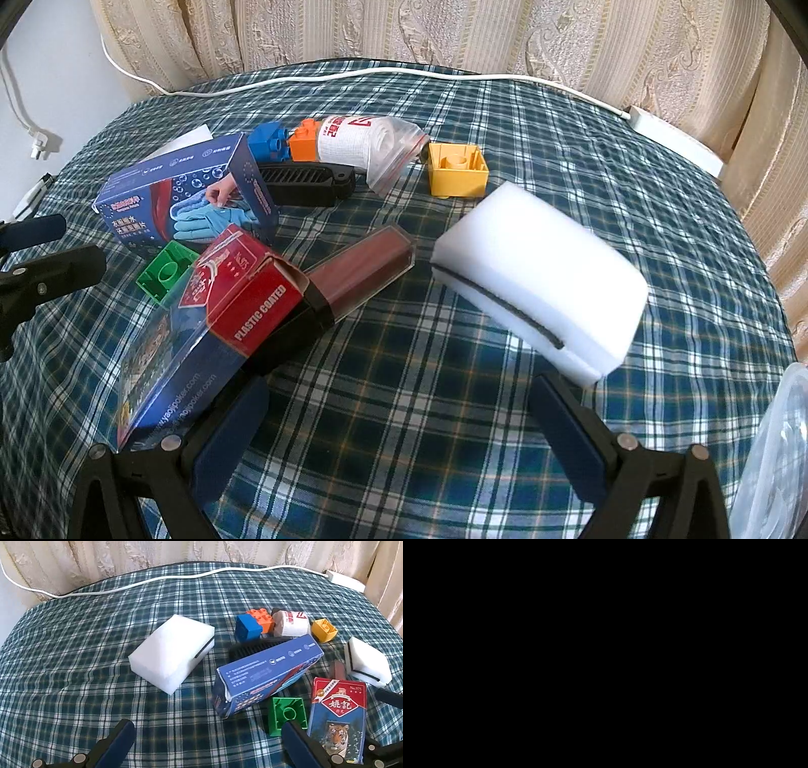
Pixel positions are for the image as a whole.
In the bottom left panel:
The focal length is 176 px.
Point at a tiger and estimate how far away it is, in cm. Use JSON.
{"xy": [338, 719], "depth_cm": 11.6}
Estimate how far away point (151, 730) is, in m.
0.152
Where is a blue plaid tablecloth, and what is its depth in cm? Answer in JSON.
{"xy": [67, 679], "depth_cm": 18.5}
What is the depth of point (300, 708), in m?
0.141
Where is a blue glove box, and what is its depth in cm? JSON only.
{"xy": [268, 676], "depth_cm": 11.9}
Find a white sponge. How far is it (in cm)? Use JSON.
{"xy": [173, 653], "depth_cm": 17.2}
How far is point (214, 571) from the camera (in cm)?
34.2
